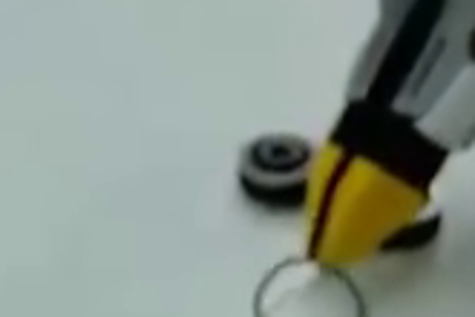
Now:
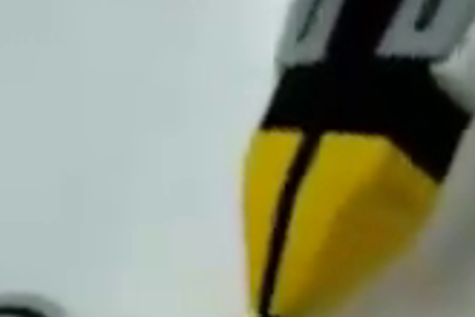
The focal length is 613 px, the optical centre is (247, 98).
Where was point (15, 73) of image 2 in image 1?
[283, 30]
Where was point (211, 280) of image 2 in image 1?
hidden
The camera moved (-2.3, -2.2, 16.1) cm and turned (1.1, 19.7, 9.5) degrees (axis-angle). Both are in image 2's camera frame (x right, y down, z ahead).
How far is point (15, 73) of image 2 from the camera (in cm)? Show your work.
Same point in image 1: (283, 30)
Lens distortion: too large to triangulate
Depth by eye ≈ 29.6 cm
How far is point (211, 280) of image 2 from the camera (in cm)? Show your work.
Same point in image 1: hidden, so can't triangulate
Depth by eye ≈ 18.0 cm
